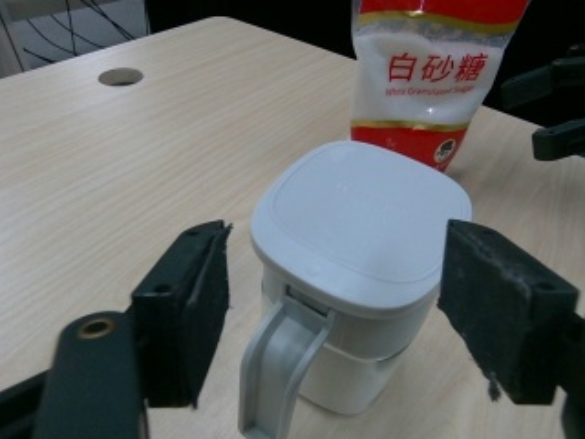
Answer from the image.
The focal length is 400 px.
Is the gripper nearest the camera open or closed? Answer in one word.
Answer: Open
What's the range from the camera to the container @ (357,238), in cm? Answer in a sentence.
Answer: I'd say 15.1 cm.
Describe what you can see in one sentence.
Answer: A pale lidded container with a handle sits between black gripper fingers on a light wood-patterned table, with a red and white bag of white granulated sugar behind it.
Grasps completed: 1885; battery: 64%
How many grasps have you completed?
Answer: I have completed 1885 grasps.
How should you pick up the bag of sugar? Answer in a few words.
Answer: Gently, keeping it upright.
